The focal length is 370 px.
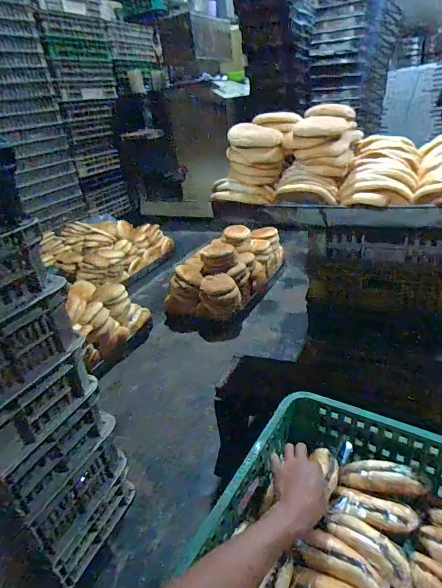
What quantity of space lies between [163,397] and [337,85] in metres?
2.28

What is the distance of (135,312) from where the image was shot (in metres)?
1.64

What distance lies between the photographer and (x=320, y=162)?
0.90m

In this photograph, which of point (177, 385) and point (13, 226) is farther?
point (177, 385)

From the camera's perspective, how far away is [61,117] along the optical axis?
7.522ft

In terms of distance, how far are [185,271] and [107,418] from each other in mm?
931

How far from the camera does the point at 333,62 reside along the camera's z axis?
2339 mm

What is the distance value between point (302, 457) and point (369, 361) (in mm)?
494

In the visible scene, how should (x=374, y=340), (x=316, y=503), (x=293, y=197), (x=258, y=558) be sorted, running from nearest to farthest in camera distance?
(x=258, y=558)
(x=316, y=503)
(x=293, y=197)
(x=374, y=340)

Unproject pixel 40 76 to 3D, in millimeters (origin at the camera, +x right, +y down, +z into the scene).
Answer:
(-1091, -1315, 2179)

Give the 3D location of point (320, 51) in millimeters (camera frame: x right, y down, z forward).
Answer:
(647, -1572, 2314)

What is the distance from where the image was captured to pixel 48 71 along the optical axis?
2.29 meters

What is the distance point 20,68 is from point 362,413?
2.49 metres

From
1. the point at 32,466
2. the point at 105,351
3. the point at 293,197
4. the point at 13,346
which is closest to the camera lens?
the point at 13,346

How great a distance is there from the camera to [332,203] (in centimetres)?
83.5

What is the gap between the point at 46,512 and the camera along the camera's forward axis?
771mm

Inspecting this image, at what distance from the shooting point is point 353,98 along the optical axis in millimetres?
2297

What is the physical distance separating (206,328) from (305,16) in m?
2.02

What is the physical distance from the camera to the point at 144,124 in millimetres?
2591

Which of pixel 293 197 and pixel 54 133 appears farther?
pixel 54 133

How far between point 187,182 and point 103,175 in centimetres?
62.7

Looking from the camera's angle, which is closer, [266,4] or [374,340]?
[374,340]

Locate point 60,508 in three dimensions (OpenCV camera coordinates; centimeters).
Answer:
(-34.6, 46.3, 81.1)
